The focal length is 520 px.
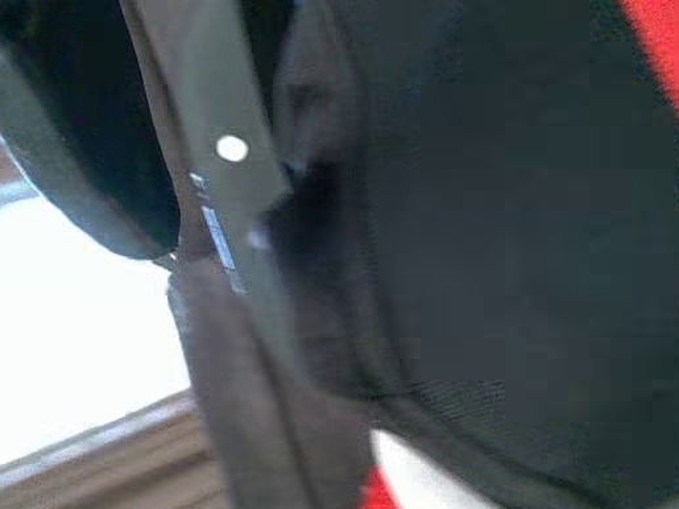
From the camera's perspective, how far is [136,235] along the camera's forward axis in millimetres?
87

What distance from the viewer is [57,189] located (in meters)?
0.07

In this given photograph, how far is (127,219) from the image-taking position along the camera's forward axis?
0.08m

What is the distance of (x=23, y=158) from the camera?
0.07 metres

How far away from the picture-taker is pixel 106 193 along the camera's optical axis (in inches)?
2.90

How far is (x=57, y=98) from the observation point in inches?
2.37

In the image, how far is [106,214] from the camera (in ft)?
0.26

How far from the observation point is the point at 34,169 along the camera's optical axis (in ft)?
0.22

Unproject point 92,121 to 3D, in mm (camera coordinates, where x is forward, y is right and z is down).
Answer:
(66, -30, -16)

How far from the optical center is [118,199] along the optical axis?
76mm
